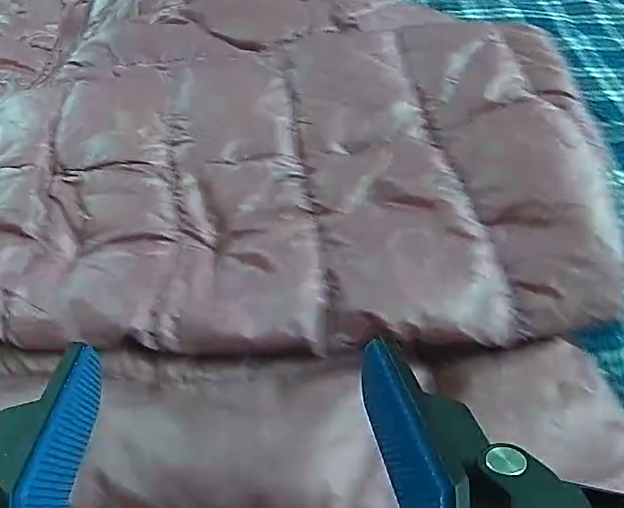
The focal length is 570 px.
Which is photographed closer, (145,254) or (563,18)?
(145,254)

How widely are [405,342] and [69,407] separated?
0.10 metres

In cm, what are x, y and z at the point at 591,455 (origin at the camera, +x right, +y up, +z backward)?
(7.9, -5.6, -13.5)

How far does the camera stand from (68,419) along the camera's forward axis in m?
0.09

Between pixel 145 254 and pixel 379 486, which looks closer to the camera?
pixel 379 486

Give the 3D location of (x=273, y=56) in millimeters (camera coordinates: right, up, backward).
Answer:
(-18, 98, -268)

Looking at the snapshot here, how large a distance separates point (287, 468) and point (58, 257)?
11.1cm

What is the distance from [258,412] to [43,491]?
8.2 cm

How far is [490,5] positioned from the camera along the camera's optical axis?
1.075ft

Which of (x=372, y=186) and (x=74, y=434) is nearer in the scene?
(x=74, y=434)

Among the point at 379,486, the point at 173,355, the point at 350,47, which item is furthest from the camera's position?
the point at 350,47

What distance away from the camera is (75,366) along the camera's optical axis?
0.10 m

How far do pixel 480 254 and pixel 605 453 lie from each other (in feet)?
0.24

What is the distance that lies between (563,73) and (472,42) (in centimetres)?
4.8

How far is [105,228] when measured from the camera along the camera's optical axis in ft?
0.65

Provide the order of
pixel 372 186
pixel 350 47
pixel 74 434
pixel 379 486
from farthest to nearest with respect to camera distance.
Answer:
pixel 350 47, pixel 372 186, pixel 379 486, pixel 74 434

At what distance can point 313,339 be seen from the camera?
16.5cm

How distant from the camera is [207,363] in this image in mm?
162

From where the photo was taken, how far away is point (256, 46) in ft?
0.91

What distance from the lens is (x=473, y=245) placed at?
178 mm

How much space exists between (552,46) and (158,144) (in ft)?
0.62

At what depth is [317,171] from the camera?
0.21m

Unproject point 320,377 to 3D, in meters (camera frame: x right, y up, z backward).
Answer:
(0.003, -0.035, -0.158)
